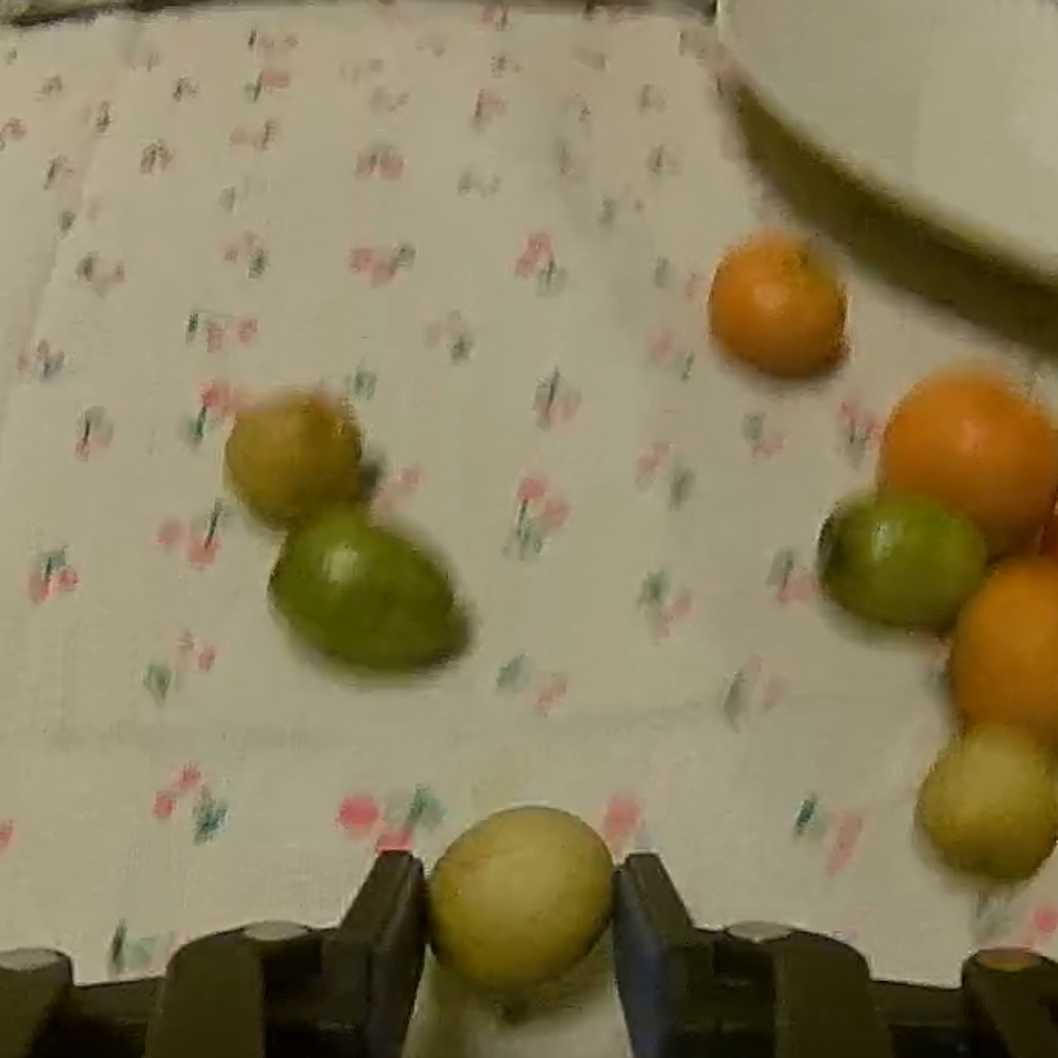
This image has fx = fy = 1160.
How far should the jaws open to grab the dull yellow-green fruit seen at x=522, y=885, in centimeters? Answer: 2.6 centimeters
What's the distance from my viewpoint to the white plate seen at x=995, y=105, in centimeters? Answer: 36.8 centimeters
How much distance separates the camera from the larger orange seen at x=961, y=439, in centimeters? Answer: 23.1 centimeters
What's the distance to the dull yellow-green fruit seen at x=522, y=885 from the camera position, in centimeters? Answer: 14.4 centimeters
